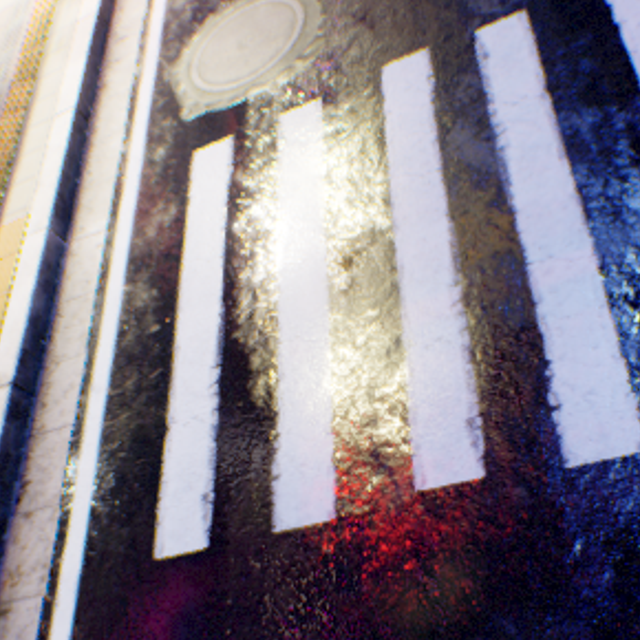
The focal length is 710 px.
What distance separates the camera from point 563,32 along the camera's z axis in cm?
451

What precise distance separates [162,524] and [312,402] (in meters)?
1.05

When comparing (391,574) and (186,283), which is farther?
(186,283)

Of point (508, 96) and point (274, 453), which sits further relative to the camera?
point (508, 96)

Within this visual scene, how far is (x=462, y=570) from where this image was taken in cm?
288

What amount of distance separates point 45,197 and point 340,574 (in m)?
4.08

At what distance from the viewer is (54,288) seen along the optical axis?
5.41 meters

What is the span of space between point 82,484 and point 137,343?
98 centimetres

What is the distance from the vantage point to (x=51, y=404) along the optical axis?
475cm

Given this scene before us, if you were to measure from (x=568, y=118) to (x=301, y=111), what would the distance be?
1.97 metres

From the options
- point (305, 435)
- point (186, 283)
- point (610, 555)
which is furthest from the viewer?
point (186, 283)

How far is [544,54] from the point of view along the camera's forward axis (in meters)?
4.48

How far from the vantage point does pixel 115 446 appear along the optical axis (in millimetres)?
4283

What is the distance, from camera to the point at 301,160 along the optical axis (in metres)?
5.00

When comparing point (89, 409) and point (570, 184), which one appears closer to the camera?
point (570, 184)

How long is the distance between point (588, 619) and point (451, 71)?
3.54m

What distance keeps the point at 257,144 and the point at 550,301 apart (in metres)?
2.70

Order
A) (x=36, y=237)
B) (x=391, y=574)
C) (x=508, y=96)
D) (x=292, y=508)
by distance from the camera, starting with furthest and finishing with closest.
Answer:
(x=36, y=237) → (x=508, y=96) → (x=292, y=508) → (x=391, y=574)

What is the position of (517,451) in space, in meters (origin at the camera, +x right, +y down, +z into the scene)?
(0.90, 0.60, 3.08)

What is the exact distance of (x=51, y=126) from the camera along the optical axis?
6.47m

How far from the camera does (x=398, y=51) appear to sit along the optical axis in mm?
5172

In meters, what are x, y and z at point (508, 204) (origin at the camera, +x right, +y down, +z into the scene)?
(1.04, -0.61, 3.93)

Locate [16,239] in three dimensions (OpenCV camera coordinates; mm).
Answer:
(-2267, -553, 5706)
